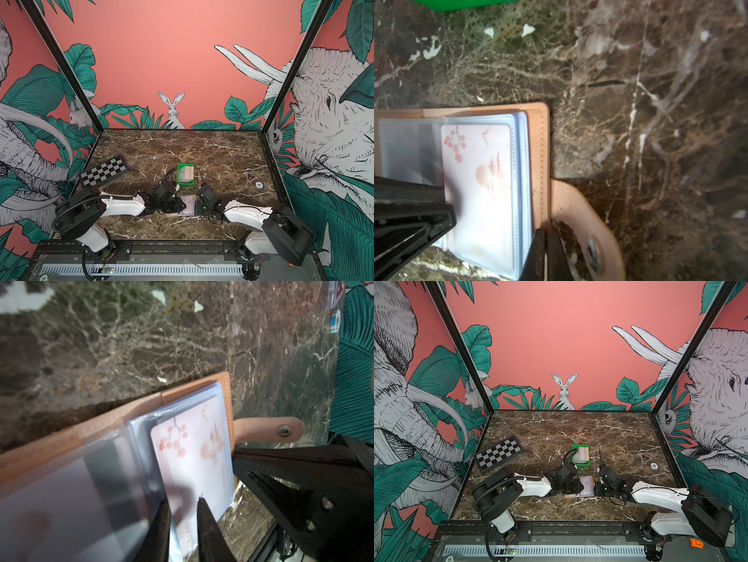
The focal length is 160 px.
Tell me the horizontal and vertical moves to align the end effector with the blossom-print card at pixel (x=477, y=182).

1.6 inches left / 0.9 inches up.

Gripper pointing at the card holder at pixel (x=538, y=146) with under 1 inch of offset from its axis? True or false?

False.

The gripper tips — how far from the snap strap at pixel (x=579, y=213)?

1.1 inches.

